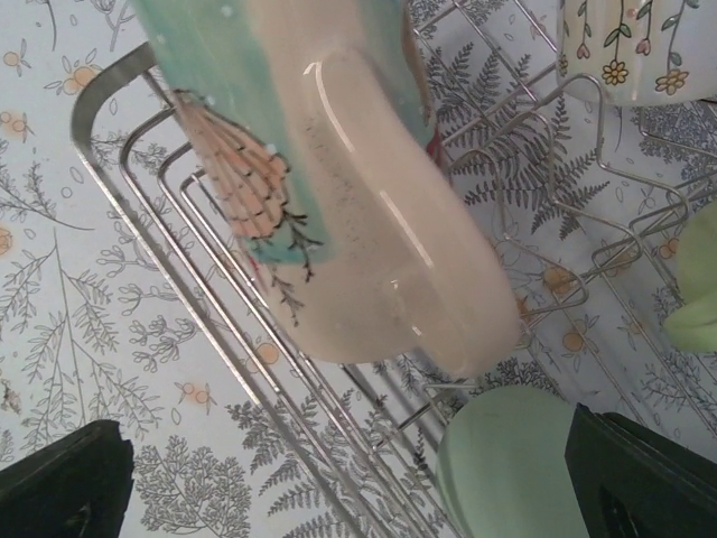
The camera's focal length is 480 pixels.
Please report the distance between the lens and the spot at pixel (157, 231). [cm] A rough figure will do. Depth: 27 cm.
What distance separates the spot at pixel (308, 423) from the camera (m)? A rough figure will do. 0.27 m or so.
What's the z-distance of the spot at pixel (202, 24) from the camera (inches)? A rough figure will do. That's 5 in.
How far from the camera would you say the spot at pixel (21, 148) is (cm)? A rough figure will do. It's about 27 cm away.
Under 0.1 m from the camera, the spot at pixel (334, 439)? No.
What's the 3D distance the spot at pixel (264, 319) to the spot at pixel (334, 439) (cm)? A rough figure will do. I get 8 cm.
